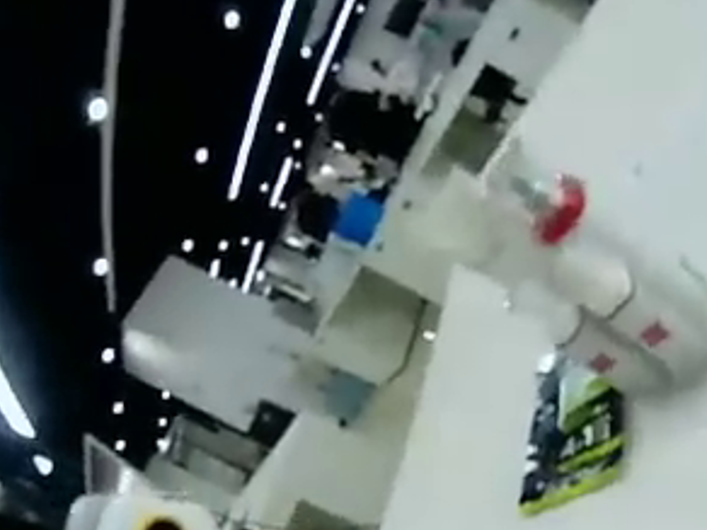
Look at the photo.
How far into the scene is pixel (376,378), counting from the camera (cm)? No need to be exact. Roughly 396 cm from the viewpoint.
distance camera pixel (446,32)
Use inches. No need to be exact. Around 202 in.
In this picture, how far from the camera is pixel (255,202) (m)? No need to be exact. It's 5.62 m away.
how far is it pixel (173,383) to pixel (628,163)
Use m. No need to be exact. Somewhere around 5.12 m.
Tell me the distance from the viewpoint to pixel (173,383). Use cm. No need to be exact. About 493 cm.
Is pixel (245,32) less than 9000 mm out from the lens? Yep.
